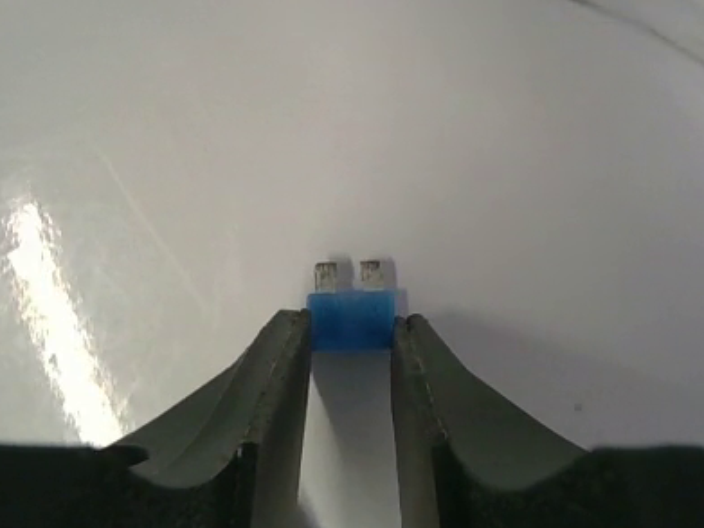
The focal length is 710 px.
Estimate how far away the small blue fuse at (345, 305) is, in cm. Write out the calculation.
Actual span ≈ 1.8 cm
Edge pixels: (306, 305), (395, 305)
Apparent span = 395 − 306 = 89 px
Distance from the camera = focal length × actual span / apparent span = 710 × 1.8 / 89 = 14.4 cm
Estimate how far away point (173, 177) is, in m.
0.159
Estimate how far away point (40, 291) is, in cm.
16.2
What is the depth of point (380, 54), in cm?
15.6
